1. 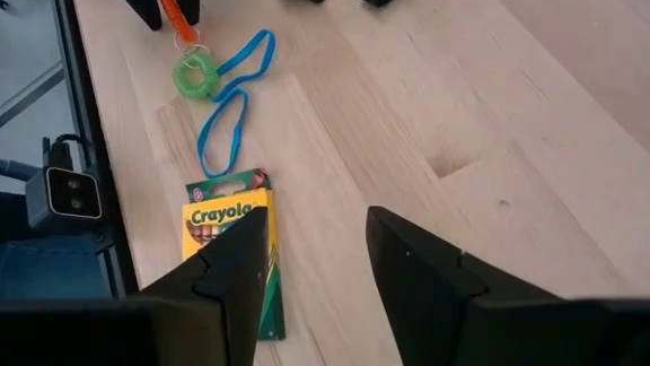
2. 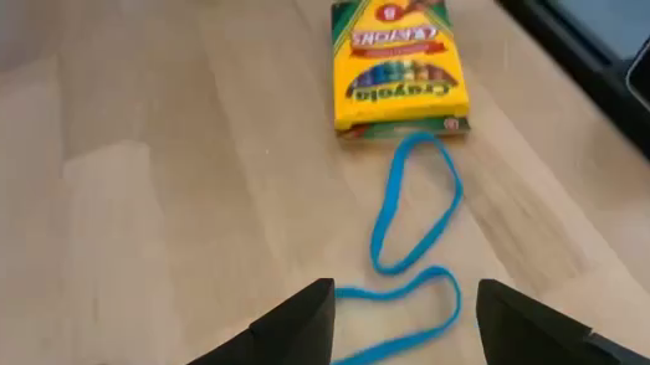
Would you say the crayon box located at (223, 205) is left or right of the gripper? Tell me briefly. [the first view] Left for the crayon box located at (223, 205).
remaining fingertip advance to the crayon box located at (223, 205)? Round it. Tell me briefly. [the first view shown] Approximately 14 cm.
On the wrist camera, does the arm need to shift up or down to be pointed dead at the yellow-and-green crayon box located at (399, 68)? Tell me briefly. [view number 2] Up.
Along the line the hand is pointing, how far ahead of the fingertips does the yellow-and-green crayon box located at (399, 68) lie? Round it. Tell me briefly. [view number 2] 14 cm ahead.
